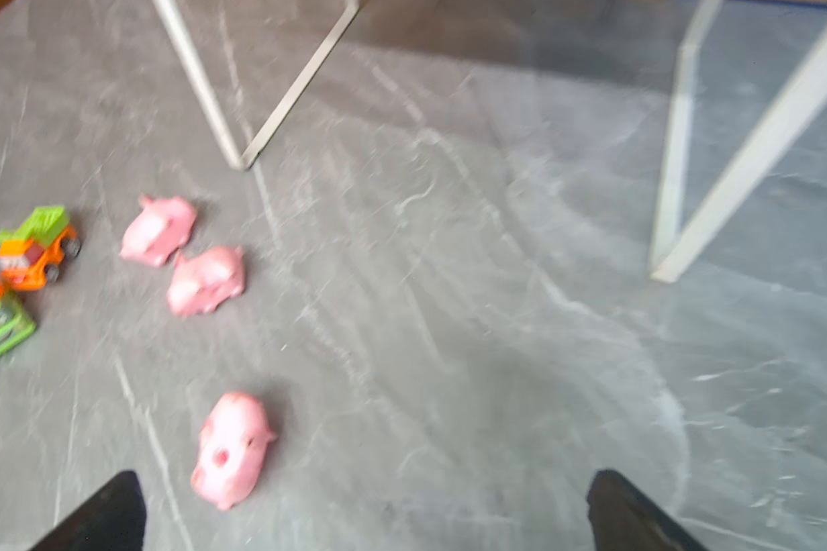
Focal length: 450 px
Estimate the pink pig at pixel 235,431's real width, not how big it looks in the image. Measure in cm. No need to be exact. Just the number.
3
Between the pink pig at pixel 235,431 and the white shelf leg at pixel 799,101, what's closest to the camera?
white shelf leg
